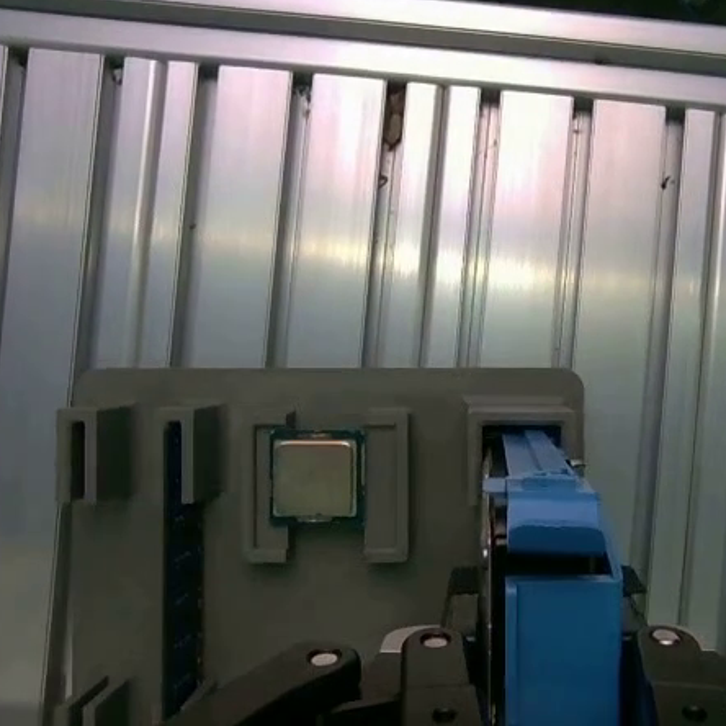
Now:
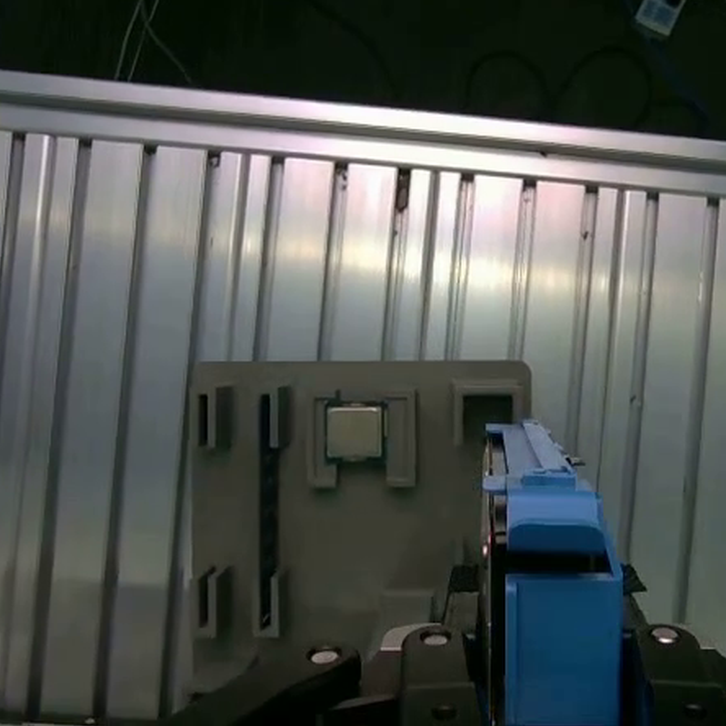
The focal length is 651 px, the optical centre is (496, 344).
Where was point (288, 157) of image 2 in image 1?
[224, 65]
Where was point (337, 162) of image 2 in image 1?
[297, 73]
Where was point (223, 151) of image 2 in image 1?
[127, 56]
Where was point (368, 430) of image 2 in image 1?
[337, 476]
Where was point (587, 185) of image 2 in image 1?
[669, 107]
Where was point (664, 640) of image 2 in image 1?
on the gripper
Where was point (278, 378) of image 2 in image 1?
[200, 395]
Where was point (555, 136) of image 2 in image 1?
[616, 34]
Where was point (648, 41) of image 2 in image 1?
[685, 6]
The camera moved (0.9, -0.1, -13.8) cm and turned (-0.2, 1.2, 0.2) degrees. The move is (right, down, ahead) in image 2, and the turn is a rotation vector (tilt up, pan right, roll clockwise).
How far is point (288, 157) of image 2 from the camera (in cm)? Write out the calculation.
Match in image 1: (224, 65)
Lens distortion: small
Without the rotation = (224, 65) rotated by (0.2, -1.2, -0.2) degrees = (206, 61)
Parallax in y = 61 - 157 = -96 px
Pixels from centre = 61 - 344 = -283 px
Depth = (focal length * move down - pixels from centre * move ahead) / parallax = (651 * (-0.1) - (-283) * (-13.8)) / (-96) = (-65.1 - 3905.4) / (-96) = -3970.5 / (-96) = 41.4 cm
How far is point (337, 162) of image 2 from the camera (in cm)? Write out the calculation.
Match in image 1: (297, 73)
Lens distortion: small
Without the rotation = (297, 73) rotated by (0.2, -1.2, -0.2) degrees = (281, 69)
Parallax in y = 69 - 162 = -93 px
Pixels from centre = 69 - 344 = -275 px
Depth = (focal length * move down - pixels from centre * move ahead) / parallax = (651 * (-0.1) - (-275) * (-13.8)) / (-93) = (-65.1 - 3795) / (-93) = -3860.1 / (-93) = 41.5 cm
